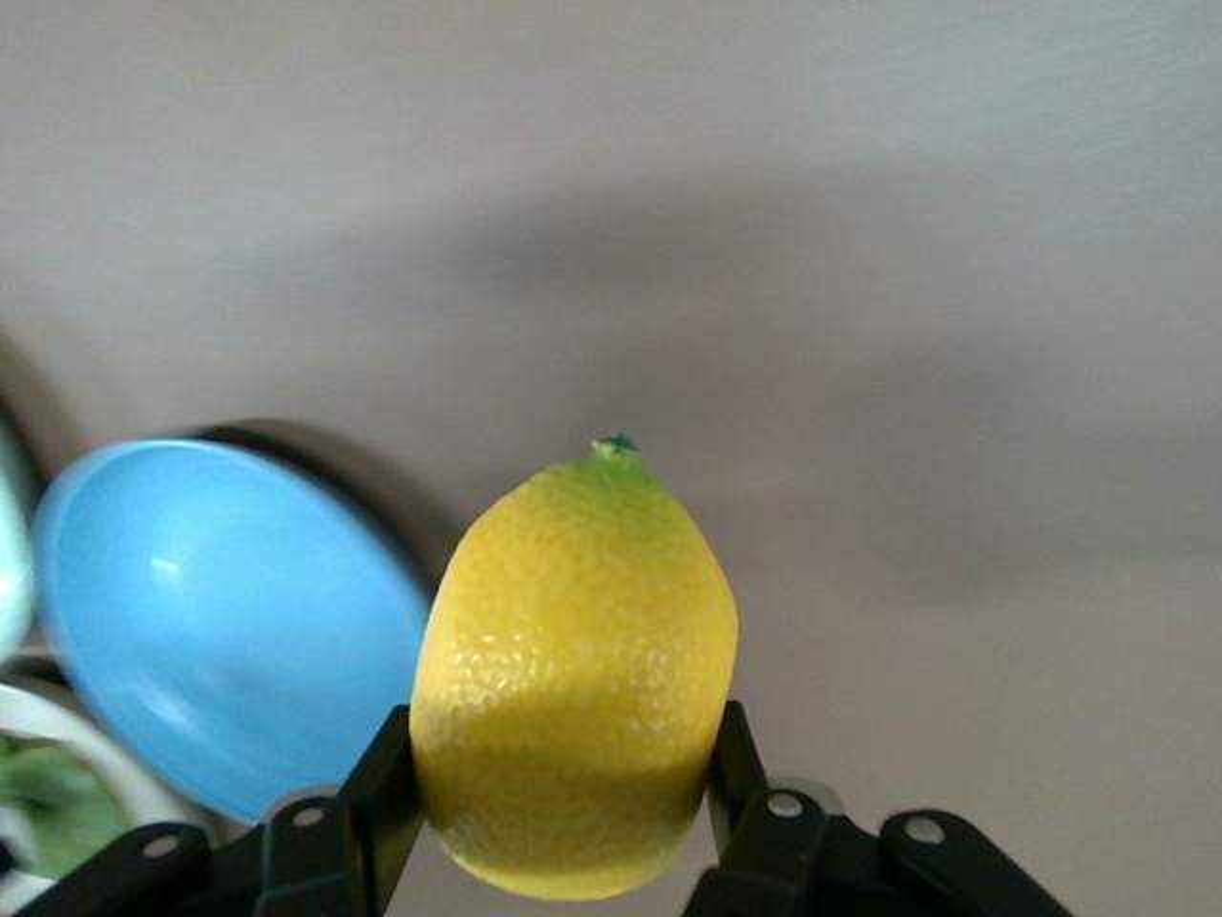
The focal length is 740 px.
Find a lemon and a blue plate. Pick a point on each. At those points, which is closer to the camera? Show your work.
Lemon: pixel (575, 673), depth ~ 12.0 cm
Blue plate: pixel (235, 619), depth ~ 33.1 cm
Depths: 12.0 < 33.1
Closer: lemon
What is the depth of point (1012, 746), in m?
0.268
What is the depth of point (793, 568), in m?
0.266
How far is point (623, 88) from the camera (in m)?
0.223
